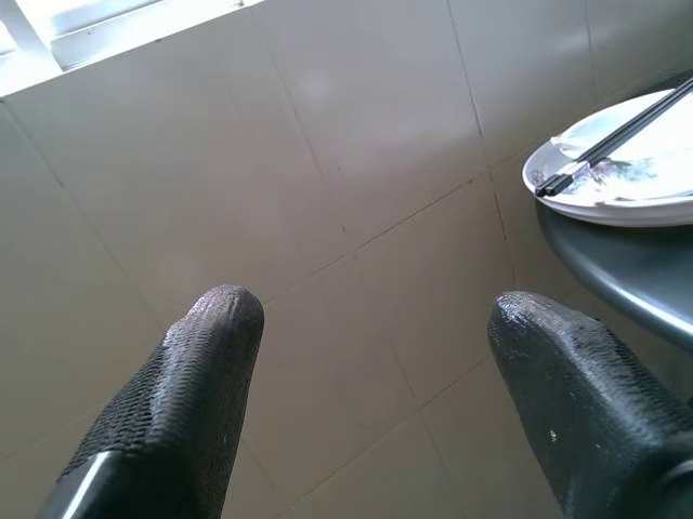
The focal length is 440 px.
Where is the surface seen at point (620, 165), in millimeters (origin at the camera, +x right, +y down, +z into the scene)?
(214, -73, 341)

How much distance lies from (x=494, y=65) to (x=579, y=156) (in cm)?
18.7

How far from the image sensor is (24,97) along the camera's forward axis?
0.306m

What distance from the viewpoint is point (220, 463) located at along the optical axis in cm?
7.1

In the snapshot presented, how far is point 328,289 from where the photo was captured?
461 millimetres

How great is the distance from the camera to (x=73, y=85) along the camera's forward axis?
317 millimetres

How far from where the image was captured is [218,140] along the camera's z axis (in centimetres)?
37.2

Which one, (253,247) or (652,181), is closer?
(652,181)

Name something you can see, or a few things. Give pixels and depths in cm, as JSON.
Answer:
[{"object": "tiled wall", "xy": [357, 142], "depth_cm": 43.3}]

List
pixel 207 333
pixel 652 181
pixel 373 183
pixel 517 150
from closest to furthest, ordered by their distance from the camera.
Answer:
pixel 207 333 → pixel 652 181 → pixel 373 183 → pixel 517 150

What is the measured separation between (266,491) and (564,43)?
62.8cm

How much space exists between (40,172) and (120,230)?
6.8 centimetres

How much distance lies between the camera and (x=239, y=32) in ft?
1.178

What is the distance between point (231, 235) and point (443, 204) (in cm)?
24.1

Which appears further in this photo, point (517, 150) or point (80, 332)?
point (517, 150)

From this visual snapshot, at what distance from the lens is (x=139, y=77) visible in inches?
13.18

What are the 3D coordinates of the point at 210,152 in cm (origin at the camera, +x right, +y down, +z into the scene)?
(-11.6, -9.0, 37.2)

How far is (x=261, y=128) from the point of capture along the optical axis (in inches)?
15.23
